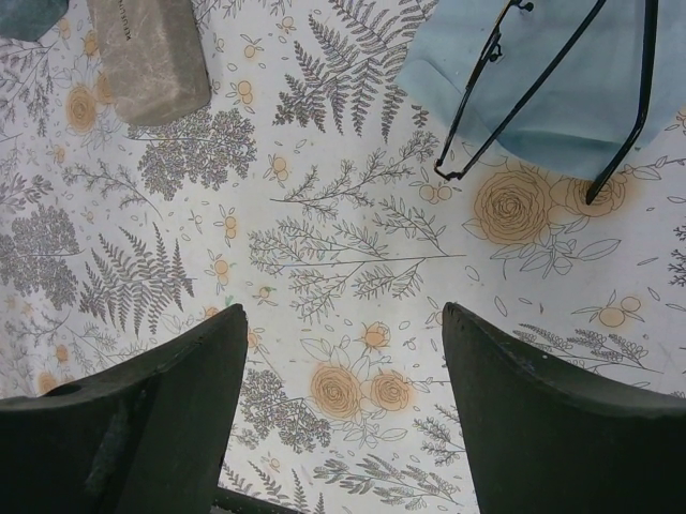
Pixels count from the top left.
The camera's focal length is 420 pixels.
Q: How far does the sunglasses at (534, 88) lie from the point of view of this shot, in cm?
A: Its depth is about 20.3 cm.
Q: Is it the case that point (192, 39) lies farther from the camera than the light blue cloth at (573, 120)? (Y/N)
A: Y
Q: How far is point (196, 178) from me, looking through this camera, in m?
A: The depth is 0.323 m.
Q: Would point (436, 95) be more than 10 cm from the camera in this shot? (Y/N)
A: Y
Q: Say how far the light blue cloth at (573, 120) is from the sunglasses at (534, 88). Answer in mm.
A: Best guess: 26 mm.
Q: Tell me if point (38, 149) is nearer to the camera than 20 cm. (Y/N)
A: N
